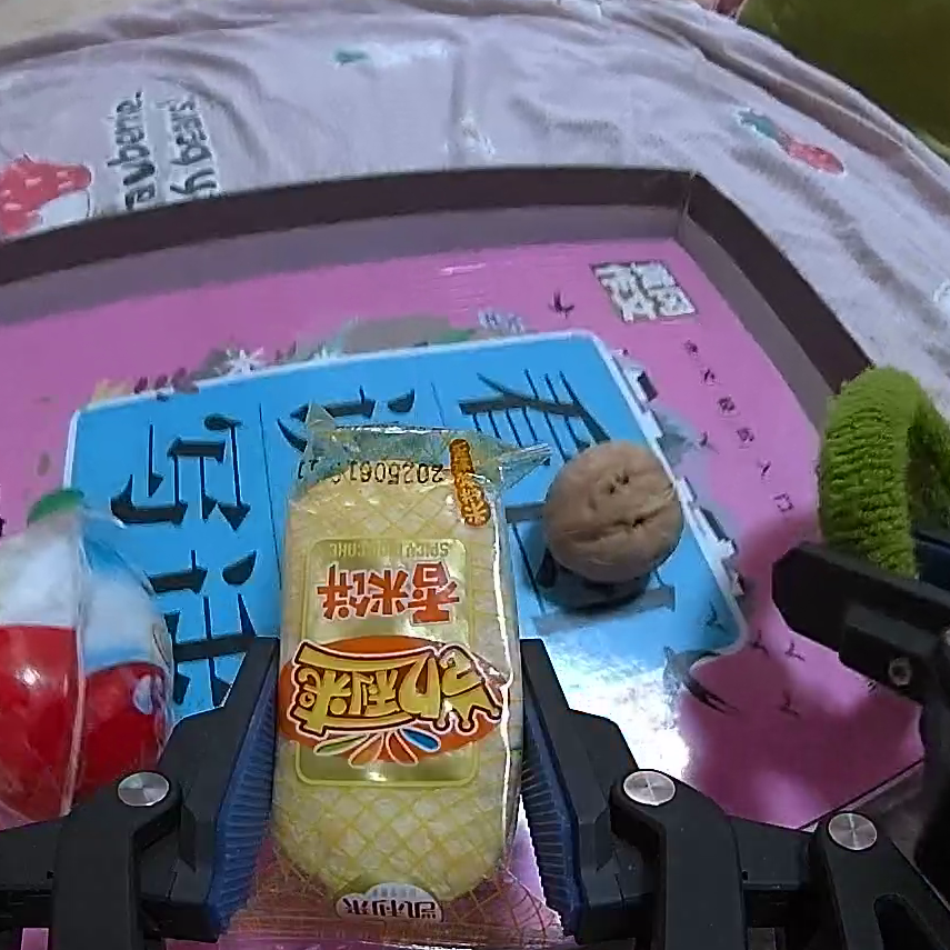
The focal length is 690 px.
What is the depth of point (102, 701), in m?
0.10
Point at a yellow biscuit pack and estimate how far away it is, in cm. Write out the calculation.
Location: (399, 639)
Edge pixels: (281, 662), (519, 681)
Size in the image = sqrt((519 - 281)**2 + (681 - 662)**2) = 239 px
Real size ~ 3.7 cm
Distance from the camera = focal length * real size / size in the image = 690 * 3.7 / 239 = 10.7 cm
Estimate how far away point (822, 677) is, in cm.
14.2
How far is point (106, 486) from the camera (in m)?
0.17
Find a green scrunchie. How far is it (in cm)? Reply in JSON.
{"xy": [899, 468], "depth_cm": 10.8}
